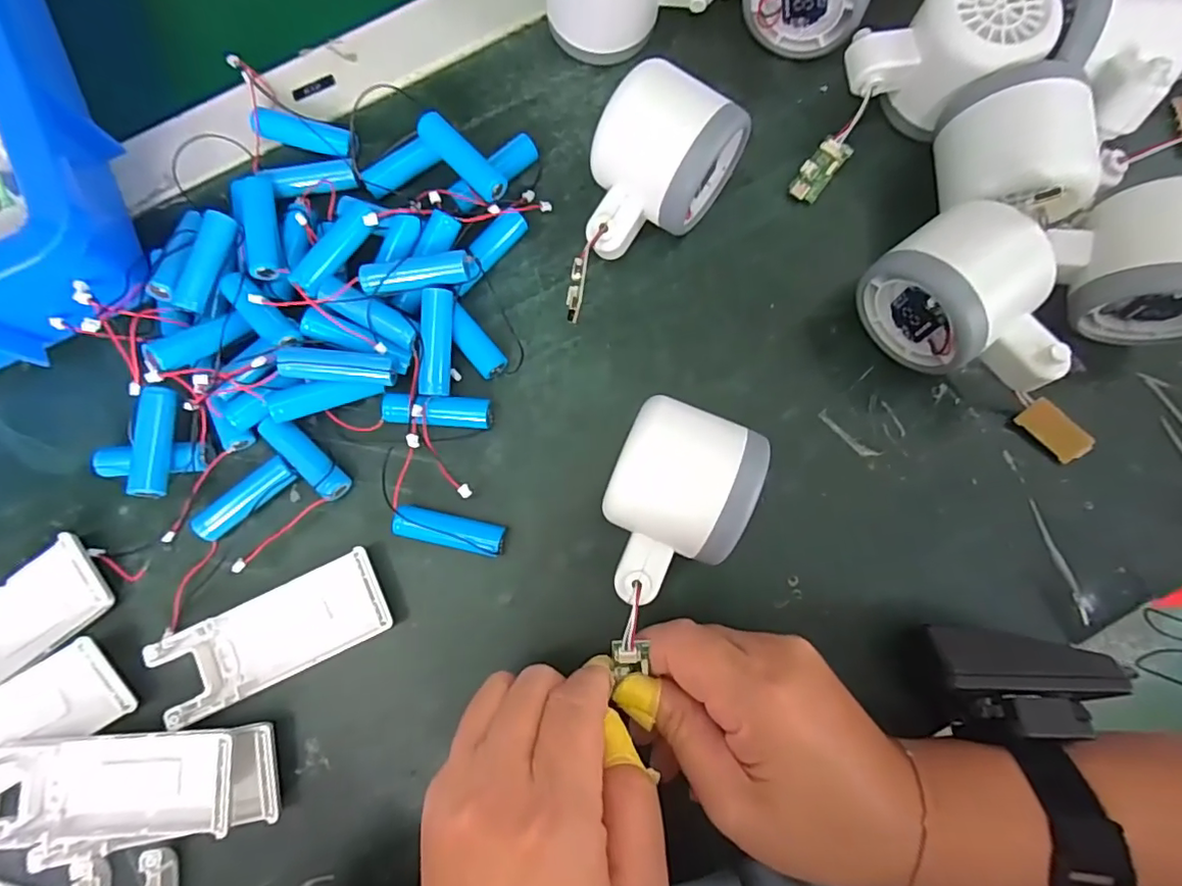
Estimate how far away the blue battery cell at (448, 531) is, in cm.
26.5
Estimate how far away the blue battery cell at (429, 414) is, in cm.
27.1
